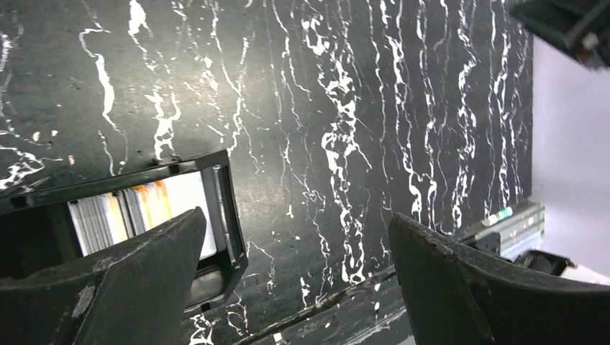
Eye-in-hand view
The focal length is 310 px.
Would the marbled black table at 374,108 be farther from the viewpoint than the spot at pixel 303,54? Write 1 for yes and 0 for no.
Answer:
1
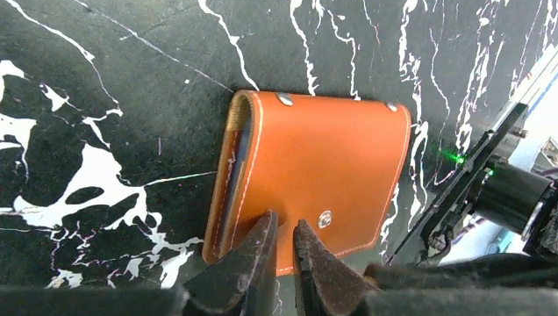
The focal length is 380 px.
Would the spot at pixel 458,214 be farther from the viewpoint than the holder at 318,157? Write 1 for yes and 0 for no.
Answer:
1
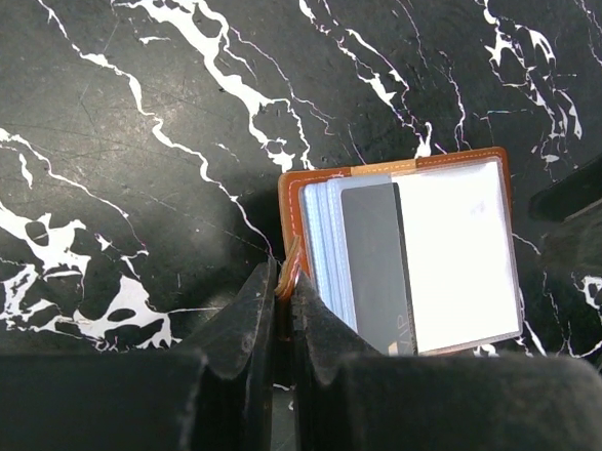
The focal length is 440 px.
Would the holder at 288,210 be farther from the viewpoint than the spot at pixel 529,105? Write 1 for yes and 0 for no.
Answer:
0
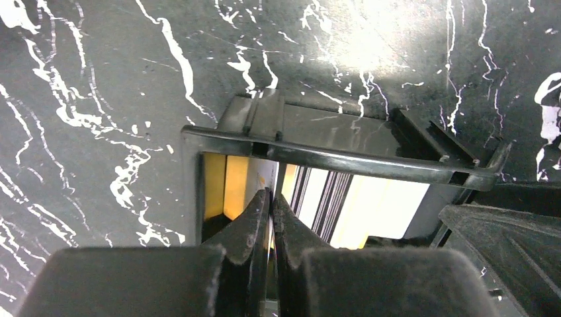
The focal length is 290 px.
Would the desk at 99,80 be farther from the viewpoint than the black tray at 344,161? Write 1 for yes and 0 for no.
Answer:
1
